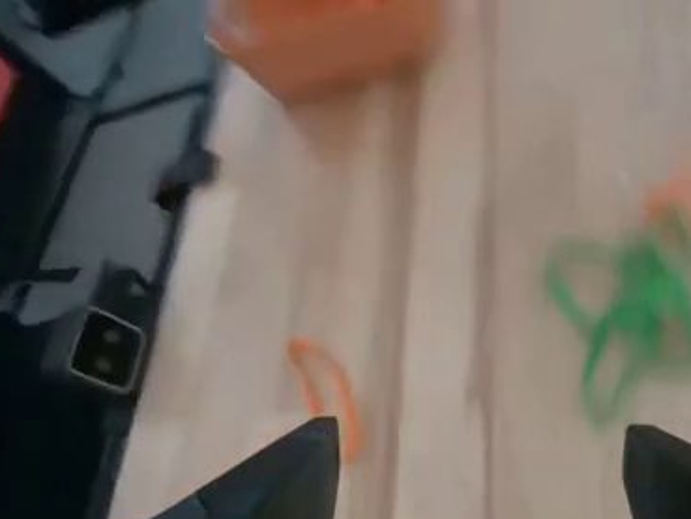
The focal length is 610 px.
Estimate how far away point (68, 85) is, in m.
2.340
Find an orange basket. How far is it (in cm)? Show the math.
Pixel: (309, 45)
Edge pixels: (220, 50), (431, 50)
Size in the image = 431 - 220 = 211 px
Actual size ≈ 13.8 cm
Distance from the camera = focal length × actual size / size in the image = 610 × 13.8 / 211 = 39.9 cm
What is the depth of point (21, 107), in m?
2.051
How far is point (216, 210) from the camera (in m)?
0.425
